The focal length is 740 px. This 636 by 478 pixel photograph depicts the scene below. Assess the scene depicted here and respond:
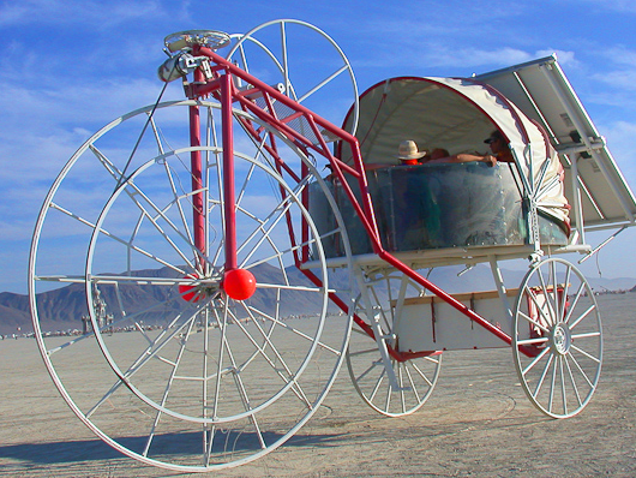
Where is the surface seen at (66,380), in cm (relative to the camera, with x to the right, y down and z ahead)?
(-666, 373, 1985)

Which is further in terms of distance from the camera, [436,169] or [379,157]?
[379,157]

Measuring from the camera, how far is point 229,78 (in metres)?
7.30

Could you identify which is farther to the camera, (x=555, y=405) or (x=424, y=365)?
(x=424, y=365)

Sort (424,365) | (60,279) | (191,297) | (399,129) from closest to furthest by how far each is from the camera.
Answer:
(60,279), (191,297), (399,129), (424,365)

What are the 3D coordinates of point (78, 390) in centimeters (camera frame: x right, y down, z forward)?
(-522, 331, 1635)

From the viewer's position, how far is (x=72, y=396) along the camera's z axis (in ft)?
49.2

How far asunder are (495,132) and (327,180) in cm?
227

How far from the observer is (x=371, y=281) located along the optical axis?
9.98 m

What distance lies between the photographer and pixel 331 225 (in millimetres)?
9075

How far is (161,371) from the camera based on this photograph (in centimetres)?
2073

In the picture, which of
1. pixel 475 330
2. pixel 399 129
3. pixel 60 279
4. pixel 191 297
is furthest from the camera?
pixel 399 129

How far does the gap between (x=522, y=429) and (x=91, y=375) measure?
50.3ft

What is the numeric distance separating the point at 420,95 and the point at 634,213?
14.1 feet

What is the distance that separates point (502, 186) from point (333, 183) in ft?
6.69

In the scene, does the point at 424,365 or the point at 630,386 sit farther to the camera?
the point at 424,365

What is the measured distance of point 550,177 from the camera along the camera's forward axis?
9.38 m

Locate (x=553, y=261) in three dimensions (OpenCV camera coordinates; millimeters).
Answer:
(2944, 276, 9161)

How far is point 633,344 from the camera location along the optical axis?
1936 centimetres

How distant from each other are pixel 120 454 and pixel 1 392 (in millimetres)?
10444

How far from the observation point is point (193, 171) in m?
7.81

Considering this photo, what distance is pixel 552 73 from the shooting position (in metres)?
10.1

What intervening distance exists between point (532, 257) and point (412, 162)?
189 centimetres
